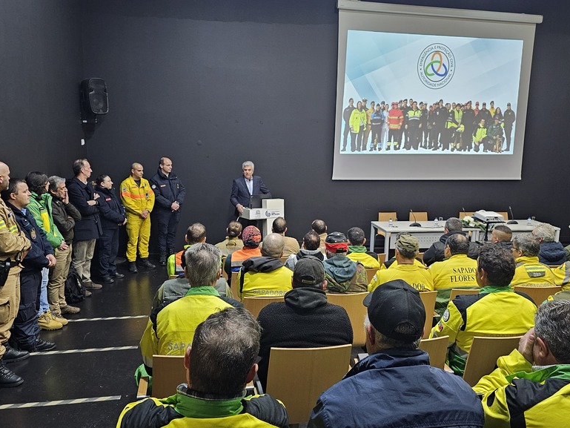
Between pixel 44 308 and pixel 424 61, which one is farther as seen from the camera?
pixel 424 61

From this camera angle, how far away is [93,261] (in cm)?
635

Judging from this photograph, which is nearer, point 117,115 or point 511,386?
point 511,386

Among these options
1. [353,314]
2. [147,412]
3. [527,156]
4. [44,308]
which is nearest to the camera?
[147,412]

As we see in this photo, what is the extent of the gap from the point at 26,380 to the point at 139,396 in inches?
77.0

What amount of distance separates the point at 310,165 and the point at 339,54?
6.06ft

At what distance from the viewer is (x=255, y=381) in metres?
2.52

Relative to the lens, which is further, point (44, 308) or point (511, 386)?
point (44, 308)

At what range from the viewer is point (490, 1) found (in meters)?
7.84

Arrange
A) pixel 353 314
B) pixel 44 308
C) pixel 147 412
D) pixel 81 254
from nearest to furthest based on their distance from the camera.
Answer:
pixel 147 412
pixel 353 314
pixel 44 308
pixel 81 254

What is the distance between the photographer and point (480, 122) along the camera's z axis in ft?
26.6

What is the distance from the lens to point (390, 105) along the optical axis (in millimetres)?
7840

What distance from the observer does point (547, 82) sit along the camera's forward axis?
8.24 m

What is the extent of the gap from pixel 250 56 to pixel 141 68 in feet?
5.44

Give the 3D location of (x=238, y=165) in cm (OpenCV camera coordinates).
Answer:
(-75, -79, 764)

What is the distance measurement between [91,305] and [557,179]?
322 inches

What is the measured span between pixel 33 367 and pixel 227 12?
220 inches

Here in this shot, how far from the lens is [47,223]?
14.8 ft

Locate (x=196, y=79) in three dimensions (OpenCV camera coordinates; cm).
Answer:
(-136, -208, 731)

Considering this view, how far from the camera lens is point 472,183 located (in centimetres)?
839

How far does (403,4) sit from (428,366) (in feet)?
24.4

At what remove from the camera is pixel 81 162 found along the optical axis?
5.56m

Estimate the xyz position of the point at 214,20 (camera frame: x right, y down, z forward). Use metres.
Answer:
(-1.07, -2.96, 7.21)
